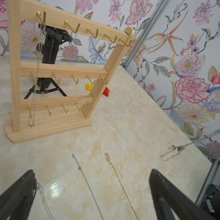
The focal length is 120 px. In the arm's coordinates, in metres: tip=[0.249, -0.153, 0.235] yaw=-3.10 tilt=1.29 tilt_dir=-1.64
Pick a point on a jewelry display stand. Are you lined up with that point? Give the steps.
Jewelry display stand: pixel (52, 70)
Where the gripper would land if it went straight down: (49, 217)
Offset right in the image ~ -0.067 m, after correcting for the viewing angle (in raw pixels, the point is right of the landing spot)
Offset up in the image ~ 0.184 m
Image right, in the arm's axes = (cos(yaw), sin(yaw)) = (cos(-3.10), sin(-3.10)) = (-0.999, -0.042)
Image up, in the arm's axes = (-sin(yaw), cos(yaw)) = (0.042, -0.999)
Move = offset right * image right + offset up * image up = -0.067 * (-0.999, -0.042) + 0.184 * (0.042, -0.999) = (0.075, -0.181) m
Target = tip + move = (0.249, -0.153) + (0.075, -0.181) = (0.324, -0.334) m
Distance to move = sqrt(0.075**2 + (-0.181)**2) = 0.196 m
Lined up (within 0.02 m)? 0.196 >= 0.02, so no
